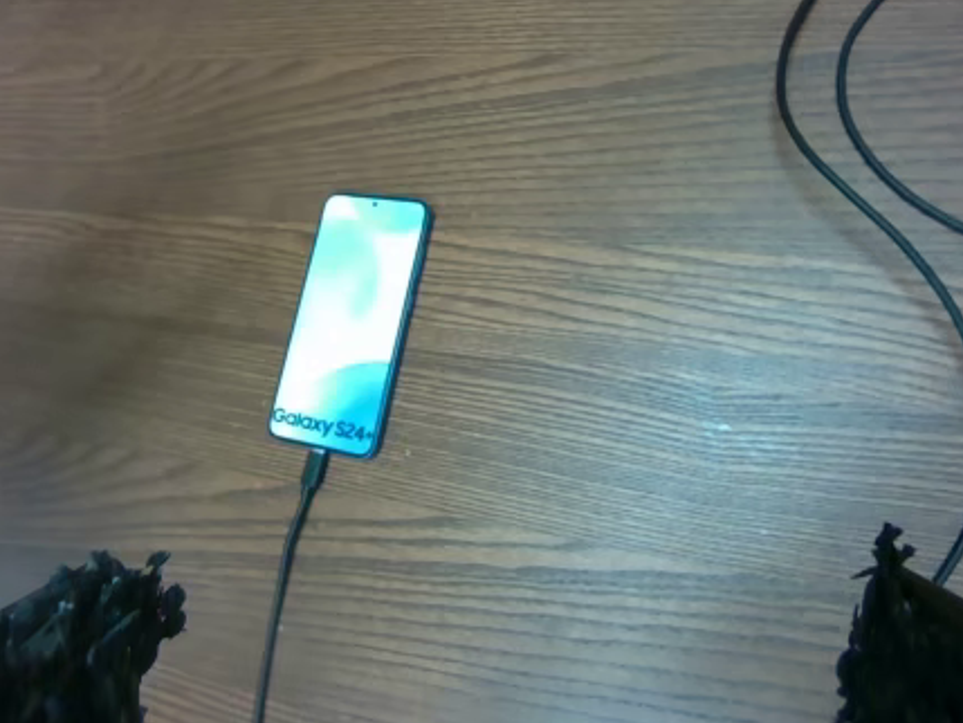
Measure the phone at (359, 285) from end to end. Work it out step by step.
Actual size ≈ 15.6 cm
Edges: (321, 447), (380, 197)
Apparent size = sqrt((380 - 321)^2 + (447 - 197)^2) = 257 px
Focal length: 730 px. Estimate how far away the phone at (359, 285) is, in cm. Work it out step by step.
Depth = focal length * actual size / apparent size = 730 * 15.6 / 257 = 44.3 cm
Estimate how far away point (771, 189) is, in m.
0.391
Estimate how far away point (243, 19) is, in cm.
53.2
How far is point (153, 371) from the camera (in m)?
0.488
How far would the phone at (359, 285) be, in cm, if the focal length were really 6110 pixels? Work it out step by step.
Depth = focal length * actual size / apparent size = 6110 * 15.6 / 257 = 370.9 cm
